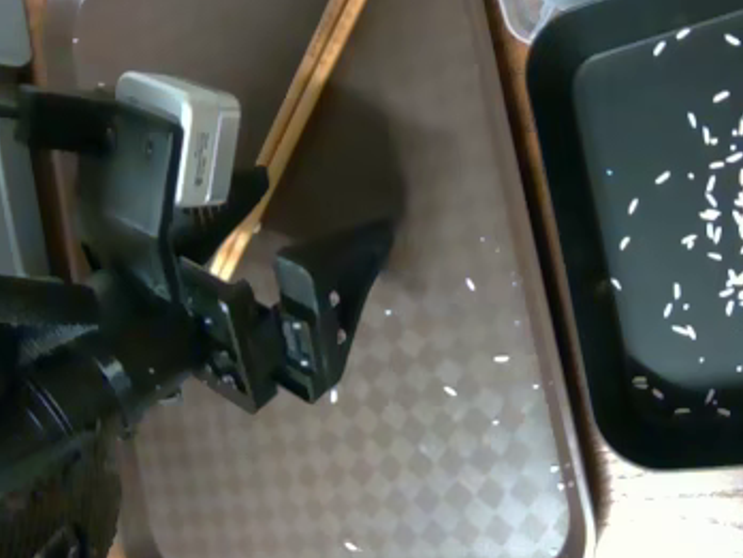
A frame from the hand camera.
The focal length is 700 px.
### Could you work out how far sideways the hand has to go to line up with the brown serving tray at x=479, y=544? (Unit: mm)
13 mm right

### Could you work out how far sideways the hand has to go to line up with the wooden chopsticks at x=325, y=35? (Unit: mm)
68 mm left

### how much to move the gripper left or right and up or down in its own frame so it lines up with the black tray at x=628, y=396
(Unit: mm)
79 mm right; 122 mm down

